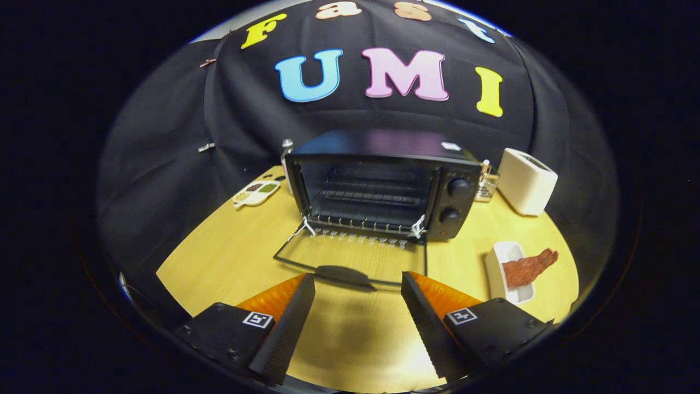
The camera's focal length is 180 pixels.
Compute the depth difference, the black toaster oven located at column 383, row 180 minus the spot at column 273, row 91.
about -19.0 cm
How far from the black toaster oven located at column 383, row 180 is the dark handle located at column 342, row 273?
about 26.4 cm
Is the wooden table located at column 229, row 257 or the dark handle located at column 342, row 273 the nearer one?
the dark handle
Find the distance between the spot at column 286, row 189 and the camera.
about 59.5 cm
